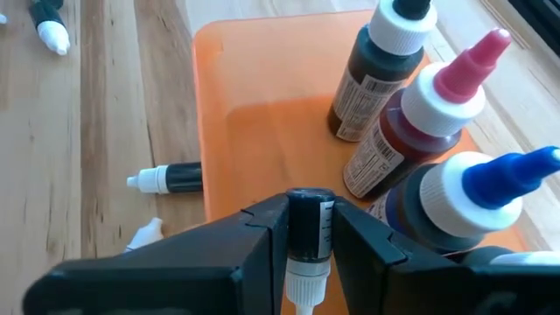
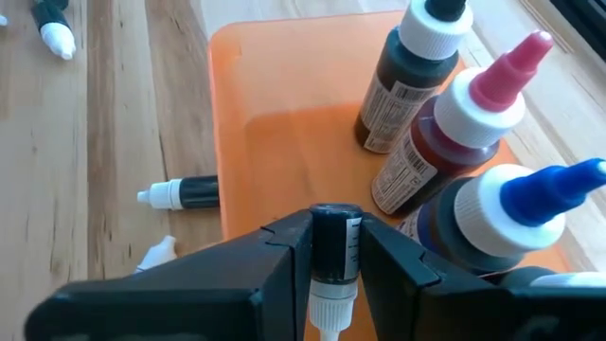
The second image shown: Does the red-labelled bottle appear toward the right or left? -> right
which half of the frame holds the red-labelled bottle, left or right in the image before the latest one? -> right
